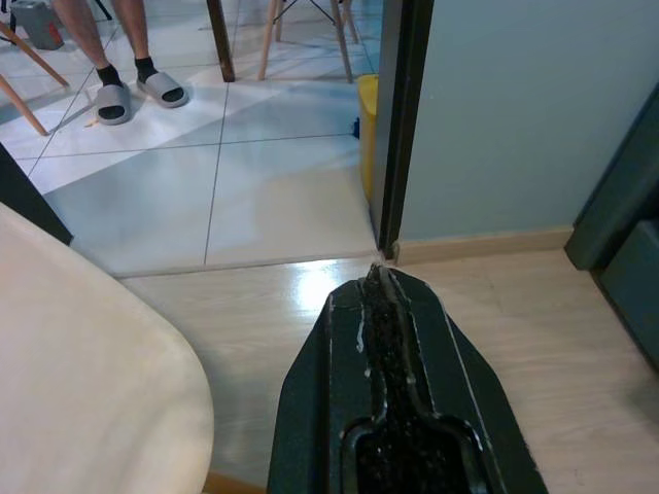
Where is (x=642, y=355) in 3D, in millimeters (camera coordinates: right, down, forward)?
(631, 220, 873)

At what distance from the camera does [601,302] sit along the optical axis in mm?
943

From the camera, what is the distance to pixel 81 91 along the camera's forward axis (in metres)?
1.417

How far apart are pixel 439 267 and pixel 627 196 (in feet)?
1.308

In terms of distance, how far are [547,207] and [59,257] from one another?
908mm

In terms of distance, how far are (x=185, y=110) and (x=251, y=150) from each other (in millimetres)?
310

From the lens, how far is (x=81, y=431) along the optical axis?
37.1cm

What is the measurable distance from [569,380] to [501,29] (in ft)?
2.178

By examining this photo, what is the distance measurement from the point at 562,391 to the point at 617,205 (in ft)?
1.280

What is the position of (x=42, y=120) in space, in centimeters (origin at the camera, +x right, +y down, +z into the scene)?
(-91.6, -40.1, 130.4)

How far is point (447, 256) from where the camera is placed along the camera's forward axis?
1.003 m

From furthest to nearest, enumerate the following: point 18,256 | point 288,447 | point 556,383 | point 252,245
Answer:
point 252,245, point 556,383, point 18,256, point 288,447

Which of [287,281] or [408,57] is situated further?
[287,281]

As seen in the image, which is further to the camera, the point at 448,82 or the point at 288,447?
the point at 448,82

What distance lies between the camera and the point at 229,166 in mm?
1197

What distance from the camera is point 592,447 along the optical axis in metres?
0.783

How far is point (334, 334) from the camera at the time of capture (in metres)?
0.074

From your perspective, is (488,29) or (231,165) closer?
(488,29)

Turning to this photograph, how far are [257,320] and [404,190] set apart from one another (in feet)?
1.333

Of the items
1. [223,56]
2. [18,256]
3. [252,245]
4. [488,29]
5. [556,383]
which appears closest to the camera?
[18,256]

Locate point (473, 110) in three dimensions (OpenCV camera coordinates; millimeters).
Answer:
(239, -242, 736)

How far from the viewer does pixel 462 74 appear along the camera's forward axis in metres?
0.682

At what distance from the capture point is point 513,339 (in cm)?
88.2
